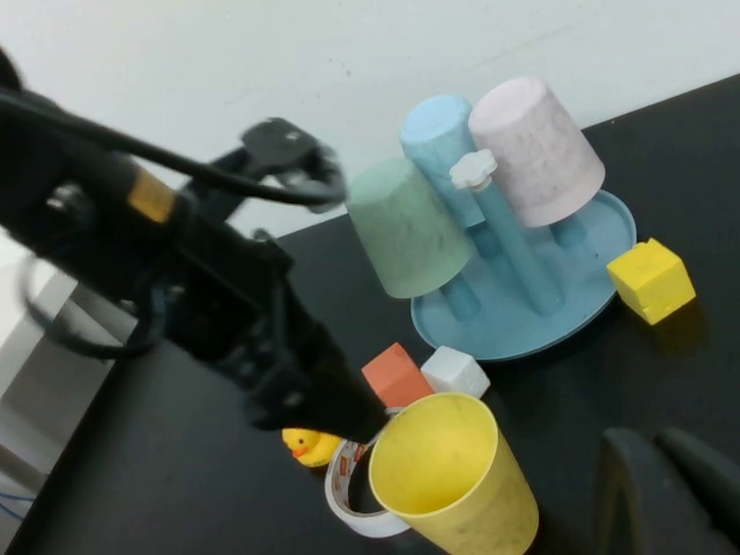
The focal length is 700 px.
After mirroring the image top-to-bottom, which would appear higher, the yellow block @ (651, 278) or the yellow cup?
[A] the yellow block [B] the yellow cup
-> B
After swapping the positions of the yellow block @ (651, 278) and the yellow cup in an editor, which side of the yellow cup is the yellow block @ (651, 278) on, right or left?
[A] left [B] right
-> A
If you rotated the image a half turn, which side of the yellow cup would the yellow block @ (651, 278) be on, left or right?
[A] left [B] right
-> A
